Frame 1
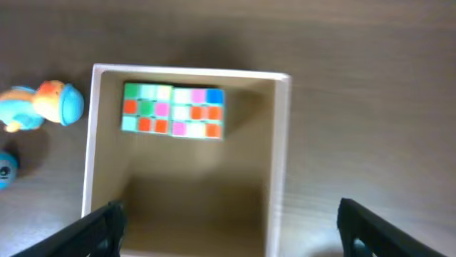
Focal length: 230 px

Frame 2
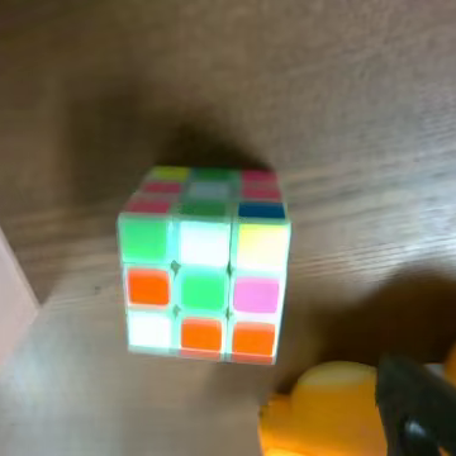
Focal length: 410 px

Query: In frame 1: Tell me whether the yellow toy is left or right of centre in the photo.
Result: left
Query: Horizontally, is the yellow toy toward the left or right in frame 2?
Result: right
